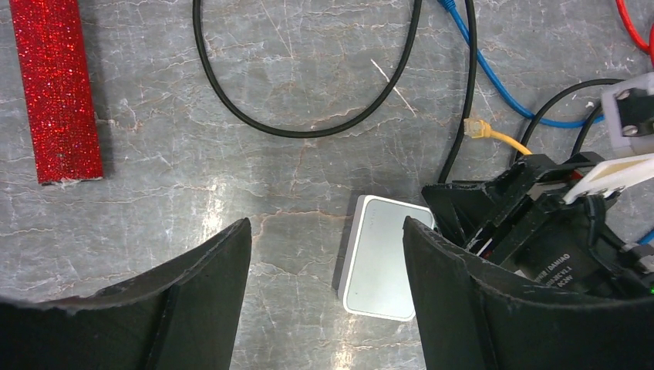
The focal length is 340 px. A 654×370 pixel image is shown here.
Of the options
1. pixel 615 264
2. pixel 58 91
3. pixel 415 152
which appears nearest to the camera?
pixel 615 264

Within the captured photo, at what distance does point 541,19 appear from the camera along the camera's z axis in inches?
13.98

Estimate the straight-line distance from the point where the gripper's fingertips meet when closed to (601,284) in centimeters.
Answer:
15.7

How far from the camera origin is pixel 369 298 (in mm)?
290

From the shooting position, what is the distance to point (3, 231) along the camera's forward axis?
256mm

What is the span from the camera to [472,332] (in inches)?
3.07

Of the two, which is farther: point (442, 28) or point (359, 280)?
point (442, 28)

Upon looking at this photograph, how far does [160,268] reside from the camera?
3.57 inches

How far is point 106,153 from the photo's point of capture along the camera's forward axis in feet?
0.89

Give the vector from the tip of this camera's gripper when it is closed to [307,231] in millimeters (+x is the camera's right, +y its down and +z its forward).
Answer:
(-21, 22, 153)

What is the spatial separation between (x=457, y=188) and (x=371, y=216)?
75 mm

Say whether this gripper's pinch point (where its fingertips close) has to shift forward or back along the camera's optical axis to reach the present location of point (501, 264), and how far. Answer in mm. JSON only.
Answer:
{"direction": "forward", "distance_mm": 70}

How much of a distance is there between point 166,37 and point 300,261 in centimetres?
22.5

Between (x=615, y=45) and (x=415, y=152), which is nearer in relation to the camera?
(x=415, y=152)

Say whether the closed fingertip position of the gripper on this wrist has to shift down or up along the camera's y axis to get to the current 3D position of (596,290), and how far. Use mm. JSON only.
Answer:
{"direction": "down", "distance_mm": 39}

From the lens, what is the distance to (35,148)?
23.3 centimetres

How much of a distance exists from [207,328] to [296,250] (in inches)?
8.13

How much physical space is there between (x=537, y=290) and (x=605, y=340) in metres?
0.03

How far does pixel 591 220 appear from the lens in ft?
0.65

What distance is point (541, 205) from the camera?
0.622 feet

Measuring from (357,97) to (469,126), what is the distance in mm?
115

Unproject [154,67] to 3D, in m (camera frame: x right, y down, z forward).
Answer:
(-0.150, -0.100, 0.279)

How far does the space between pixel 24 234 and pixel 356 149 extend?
0.913 feet

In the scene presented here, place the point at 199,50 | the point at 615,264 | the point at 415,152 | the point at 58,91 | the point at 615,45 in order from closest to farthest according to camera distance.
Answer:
the point at 615,264 < the point at 58,91 < the point at 199,50 < the point at 415,152 < the point at 615,45

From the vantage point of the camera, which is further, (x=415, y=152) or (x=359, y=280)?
(x=415, y=152)

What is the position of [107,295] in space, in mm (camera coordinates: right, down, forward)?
(-47, 23, 70)

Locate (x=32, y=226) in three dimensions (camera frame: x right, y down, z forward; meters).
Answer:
(-0.235, 0.031, 0.260)
